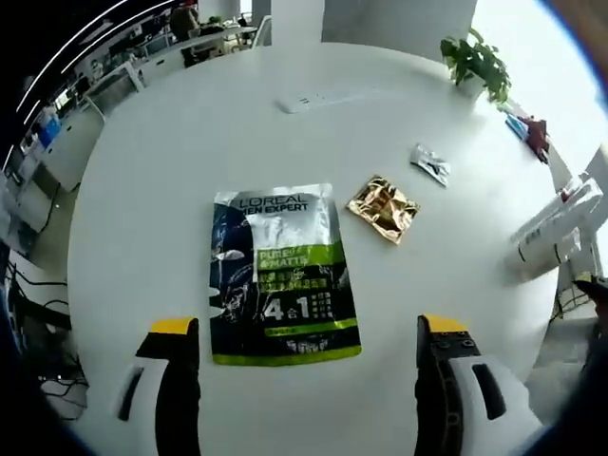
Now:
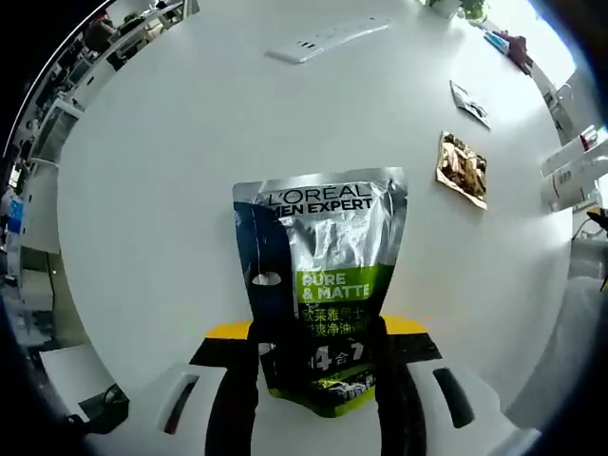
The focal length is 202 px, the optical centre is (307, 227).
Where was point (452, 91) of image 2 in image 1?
[414, 150]
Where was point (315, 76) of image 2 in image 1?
[294, 124]
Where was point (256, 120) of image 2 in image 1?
[240, 144]
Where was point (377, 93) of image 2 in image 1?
[332, 143]
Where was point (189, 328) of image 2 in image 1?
[140, 248]
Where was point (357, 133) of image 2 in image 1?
[296, 165]
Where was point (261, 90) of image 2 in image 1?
[254, 126]
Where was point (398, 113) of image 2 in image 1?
[340, 158]
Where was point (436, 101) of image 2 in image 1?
[387, 155]
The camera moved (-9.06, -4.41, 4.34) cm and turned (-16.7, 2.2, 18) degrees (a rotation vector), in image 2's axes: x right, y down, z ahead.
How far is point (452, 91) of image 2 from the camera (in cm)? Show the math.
Match in image 1: (414, 150)
Lens distortion: too large to triangulate
Depth ≈ 16.1 cm
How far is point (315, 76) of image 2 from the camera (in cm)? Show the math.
Match in image 1: (294, 124)
Lens distortion: too large to triangulate
Depth ≈ 16.1 cm
